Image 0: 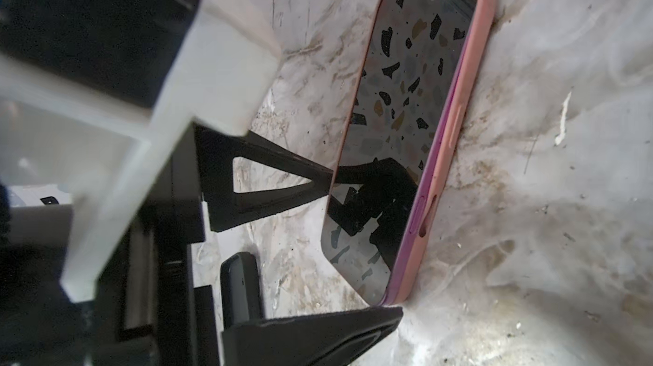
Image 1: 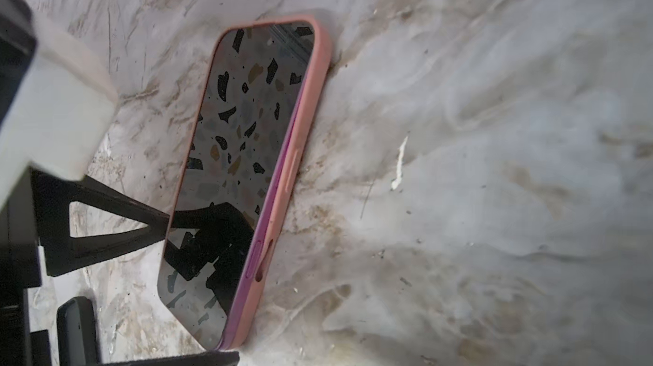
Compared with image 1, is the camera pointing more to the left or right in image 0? Left
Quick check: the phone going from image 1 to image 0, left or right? Right
